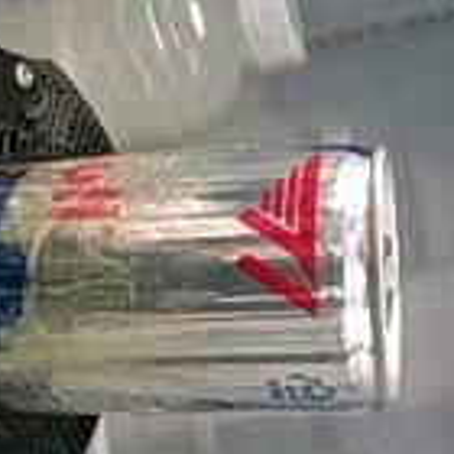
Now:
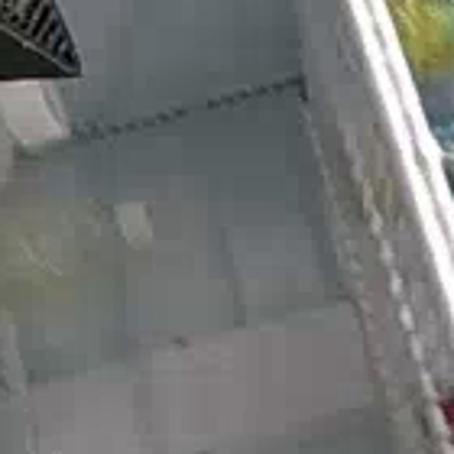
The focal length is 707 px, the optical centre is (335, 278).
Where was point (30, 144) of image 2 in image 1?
[267, 61]
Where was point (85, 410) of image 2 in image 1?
hidden
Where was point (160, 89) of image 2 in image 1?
[360, 4]
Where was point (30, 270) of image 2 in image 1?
hidden
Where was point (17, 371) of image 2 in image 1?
hidden
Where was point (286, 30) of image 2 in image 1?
out of view
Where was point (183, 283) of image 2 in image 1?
hidden
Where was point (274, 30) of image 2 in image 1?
out of view
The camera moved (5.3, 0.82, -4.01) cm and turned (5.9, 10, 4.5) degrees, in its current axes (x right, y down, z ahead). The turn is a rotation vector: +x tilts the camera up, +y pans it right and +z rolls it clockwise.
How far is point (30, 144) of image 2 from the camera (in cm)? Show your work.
Match in image 1: (267, 61)
Lens distortion: small
With the camera's turn undone = (267, 61) rotated by (-5.9, -10, -4.5) degrees = (128, 143)
Parallax in x = 128 − 30 = 98 px
Pixels from centre = 128 − 335 = -207 px
Depth = (focal length × move right − pixels from centre × move ahead) ÷ parallax = (707 × 5.3 − (-207) × (-4.01)) ÷ 98 = (3747.1 − 830.07) ÷ 98 = 2917.03 ÷ 98 = 29.8 cm
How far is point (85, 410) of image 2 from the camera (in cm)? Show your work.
Match in image 1: hidden, so can't triangulate
Depth ≈ 54.9 cm
